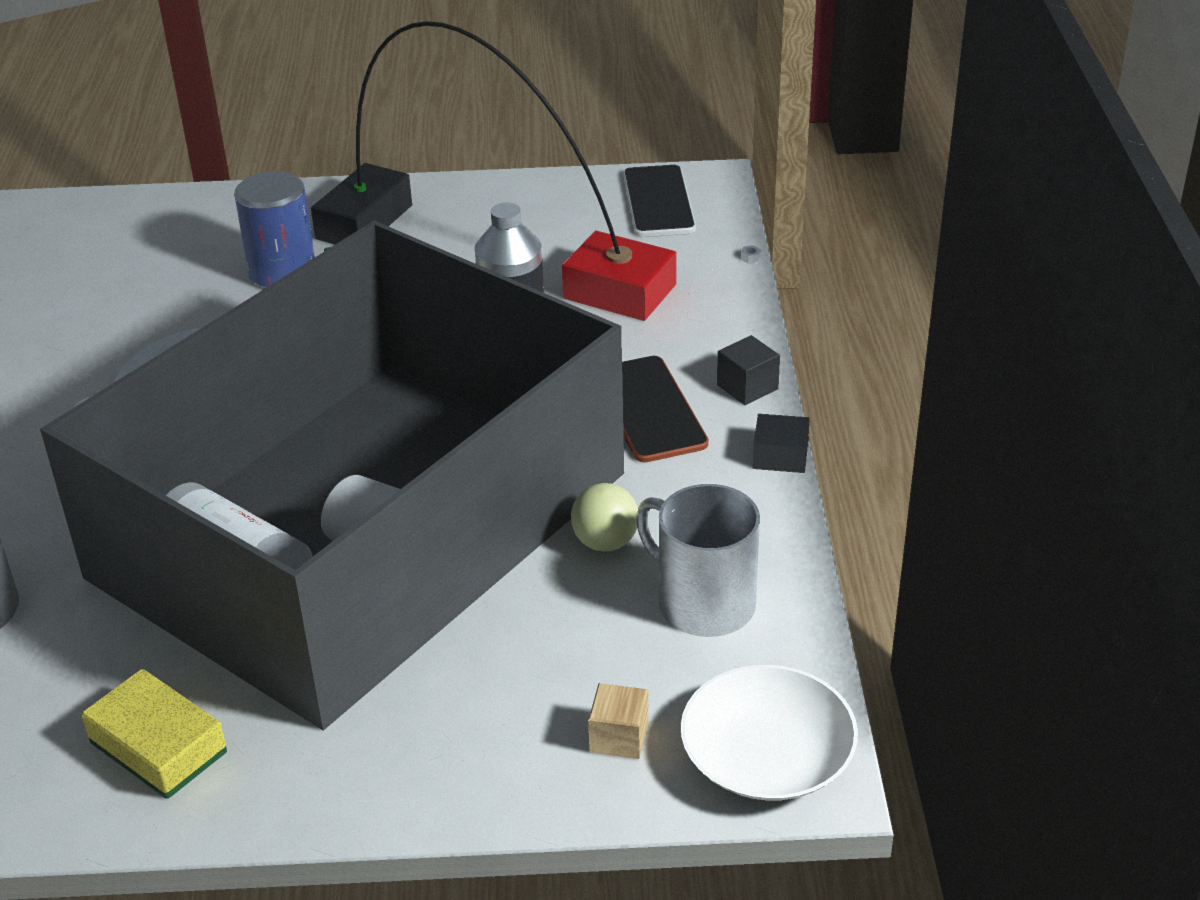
Comparing the can near <273, 225> with the ball near <604, 517>, the object at greater depth is the can.
The distance between the lens and the phone near <658, 201> is 6.6 ft.
How much farther point <366, 104> is than point <539, 279> from the camera: 7.7 ft.
The image puts point <1101, 278> at a depth of 5.1 ft.
Going straight from the ball near <604, 517> to the phone near <658, 201> covers 2.0 ft.
The actual distance between the can near <273, 225> and point <1101, 278> is close to 2.8 ft.
